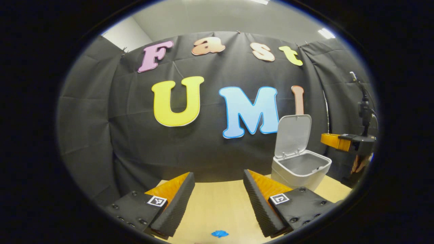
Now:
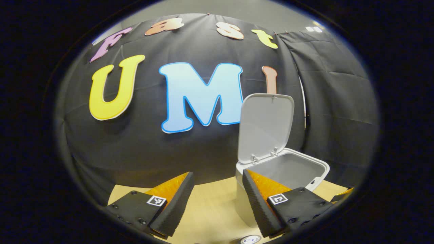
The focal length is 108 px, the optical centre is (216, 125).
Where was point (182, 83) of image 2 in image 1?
[236, 103]
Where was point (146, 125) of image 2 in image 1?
[210, 132]
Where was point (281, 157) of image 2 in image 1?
[302, 156]
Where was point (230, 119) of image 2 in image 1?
[268, 129]
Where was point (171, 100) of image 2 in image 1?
[229, 115]
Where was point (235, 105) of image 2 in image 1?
[272, 120]
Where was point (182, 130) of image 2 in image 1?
[237, 136]
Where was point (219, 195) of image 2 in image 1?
hidden
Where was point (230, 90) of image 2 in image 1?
[269, 109]
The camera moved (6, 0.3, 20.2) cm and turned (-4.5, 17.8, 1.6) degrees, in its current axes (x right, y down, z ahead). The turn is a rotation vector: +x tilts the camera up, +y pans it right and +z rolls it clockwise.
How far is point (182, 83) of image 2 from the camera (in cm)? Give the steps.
Match in image 1: (236, 103)
Lens distortion: too large to triangulate
Depth ≈ 39.3 cm
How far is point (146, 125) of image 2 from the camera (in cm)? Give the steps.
Match in image 1: (210, 132)
Lens distortion: too large to triangulate
Depth ≈ 37.5 cm
